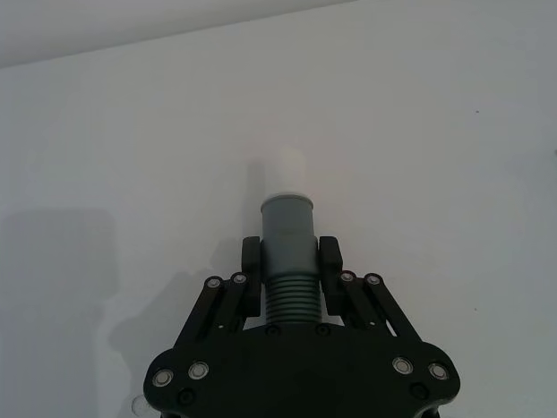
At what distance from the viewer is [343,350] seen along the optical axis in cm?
10.7

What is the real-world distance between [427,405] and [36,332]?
0.177 m

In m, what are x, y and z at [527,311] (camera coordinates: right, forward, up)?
(0.127, 0.179, -0.053)

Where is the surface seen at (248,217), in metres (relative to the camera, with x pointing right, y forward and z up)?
(-0.017, 0.202, -0.005)

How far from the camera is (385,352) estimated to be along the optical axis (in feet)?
0.348

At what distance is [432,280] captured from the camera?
0.180 m

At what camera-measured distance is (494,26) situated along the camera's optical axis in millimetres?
278

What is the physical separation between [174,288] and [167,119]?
11.1 centimetres

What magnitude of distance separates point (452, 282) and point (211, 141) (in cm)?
15.9

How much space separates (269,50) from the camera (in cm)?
25.5

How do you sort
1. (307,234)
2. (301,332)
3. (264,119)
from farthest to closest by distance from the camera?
1. (264,119)
2. (307,234)
3. (301,332)

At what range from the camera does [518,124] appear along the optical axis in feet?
0.772

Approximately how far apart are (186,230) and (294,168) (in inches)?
2.83

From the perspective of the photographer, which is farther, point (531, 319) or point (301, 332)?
point (531, 319)

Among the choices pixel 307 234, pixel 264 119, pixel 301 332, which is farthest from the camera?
pixel 264 119

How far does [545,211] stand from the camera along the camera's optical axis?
208 millimetres

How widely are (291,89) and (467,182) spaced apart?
126 millimetres

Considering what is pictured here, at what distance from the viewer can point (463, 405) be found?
0.510 ft

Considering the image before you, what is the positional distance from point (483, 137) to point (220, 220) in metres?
0.172

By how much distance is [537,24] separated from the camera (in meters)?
0.284

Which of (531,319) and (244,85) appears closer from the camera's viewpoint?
(531,319)

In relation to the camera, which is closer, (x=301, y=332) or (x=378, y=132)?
(x=301, y=332)

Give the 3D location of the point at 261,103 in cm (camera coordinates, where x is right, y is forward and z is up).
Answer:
(-1.1, 23.4, 7.0)
